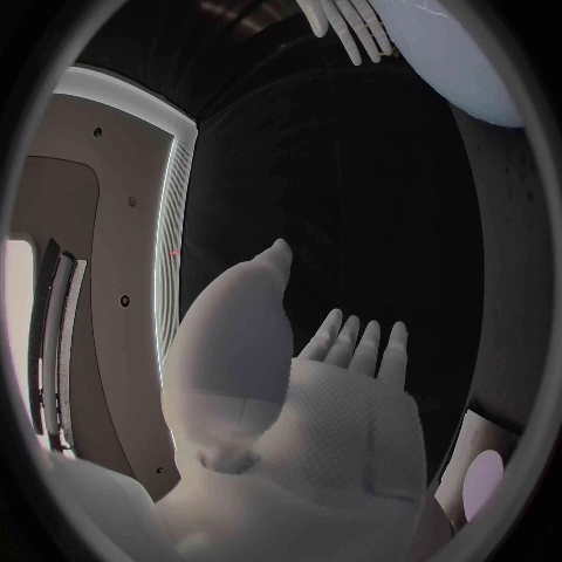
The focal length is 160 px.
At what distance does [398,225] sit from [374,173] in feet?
0.59

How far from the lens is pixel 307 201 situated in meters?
0.63

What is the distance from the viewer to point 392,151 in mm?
438

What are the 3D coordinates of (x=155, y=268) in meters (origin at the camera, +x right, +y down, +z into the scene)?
(-1.017, -0.078, 1.030)

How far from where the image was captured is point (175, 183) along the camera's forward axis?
43.03 inches

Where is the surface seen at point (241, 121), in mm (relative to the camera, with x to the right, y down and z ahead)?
(-288, -903, 890)

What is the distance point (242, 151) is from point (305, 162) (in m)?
0.47

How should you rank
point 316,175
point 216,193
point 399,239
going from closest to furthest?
point 399,239
point 316,175
point 216,193

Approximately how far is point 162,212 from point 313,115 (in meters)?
1.23

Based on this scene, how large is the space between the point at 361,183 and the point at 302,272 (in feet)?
1.19

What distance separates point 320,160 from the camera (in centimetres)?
60.2

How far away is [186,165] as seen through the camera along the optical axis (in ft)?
3.79

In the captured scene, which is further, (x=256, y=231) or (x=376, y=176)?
(x=256, y=231)

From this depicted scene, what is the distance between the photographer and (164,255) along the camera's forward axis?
1088mm

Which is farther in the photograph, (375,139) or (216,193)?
(216,193)

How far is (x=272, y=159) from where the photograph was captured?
0.74 metres

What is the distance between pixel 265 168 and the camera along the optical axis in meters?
0.77

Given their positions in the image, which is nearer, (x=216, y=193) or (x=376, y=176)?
(x=376, y=176)

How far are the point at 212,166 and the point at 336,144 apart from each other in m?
0.92

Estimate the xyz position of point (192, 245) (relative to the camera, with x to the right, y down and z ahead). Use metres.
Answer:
(-0.689, -0.219, 1.094)

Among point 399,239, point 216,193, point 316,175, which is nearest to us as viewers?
point 399,239

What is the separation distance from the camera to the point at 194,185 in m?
1.14

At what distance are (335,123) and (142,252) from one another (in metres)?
1.41
